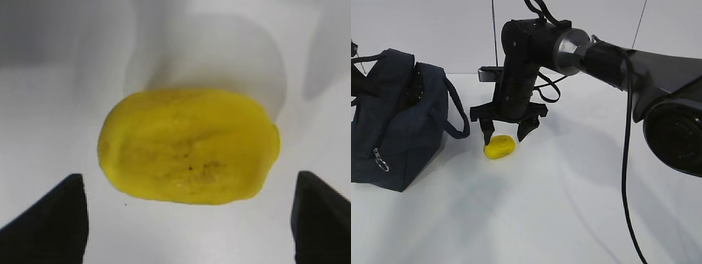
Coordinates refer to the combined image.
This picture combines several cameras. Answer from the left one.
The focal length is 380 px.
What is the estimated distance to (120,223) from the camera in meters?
0.208

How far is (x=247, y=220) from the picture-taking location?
190 mm

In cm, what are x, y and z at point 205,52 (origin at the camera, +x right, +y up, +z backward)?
(1.4, 3.6, -17.1)

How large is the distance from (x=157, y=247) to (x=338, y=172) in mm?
101

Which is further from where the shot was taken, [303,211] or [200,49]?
[200,49]

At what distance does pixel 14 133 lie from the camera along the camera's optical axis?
0.669 feet

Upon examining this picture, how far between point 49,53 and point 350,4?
0.138m

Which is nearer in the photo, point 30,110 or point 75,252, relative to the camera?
point 75,252

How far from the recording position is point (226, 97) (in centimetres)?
13.7

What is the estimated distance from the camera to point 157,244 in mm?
207

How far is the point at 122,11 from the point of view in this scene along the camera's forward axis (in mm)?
172

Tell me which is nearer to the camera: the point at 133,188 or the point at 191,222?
the point at 133,188

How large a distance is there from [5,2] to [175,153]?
120mm

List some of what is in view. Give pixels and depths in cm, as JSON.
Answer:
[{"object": "lemon", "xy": [189, 144], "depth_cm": 12.6}]

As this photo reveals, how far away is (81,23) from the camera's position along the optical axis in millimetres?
178

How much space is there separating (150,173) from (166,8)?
3.10 inches

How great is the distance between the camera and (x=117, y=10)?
17.3 cm

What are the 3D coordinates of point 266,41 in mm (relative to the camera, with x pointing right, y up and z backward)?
(40, 39, -163)
